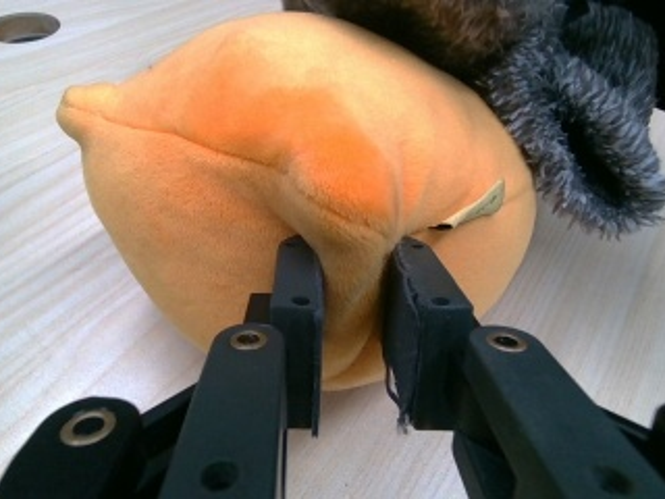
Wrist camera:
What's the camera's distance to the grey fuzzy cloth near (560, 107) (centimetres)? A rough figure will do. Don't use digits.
fourteen centimetres
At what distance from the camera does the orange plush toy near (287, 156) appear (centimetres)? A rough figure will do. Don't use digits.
nine centimetres
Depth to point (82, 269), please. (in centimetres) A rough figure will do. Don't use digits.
eighteen centimetres
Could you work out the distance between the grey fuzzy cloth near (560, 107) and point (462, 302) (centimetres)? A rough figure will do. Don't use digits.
ten centimetres
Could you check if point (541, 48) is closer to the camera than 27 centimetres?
yes
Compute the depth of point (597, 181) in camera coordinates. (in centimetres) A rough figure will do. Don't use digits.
fifteen centimetres
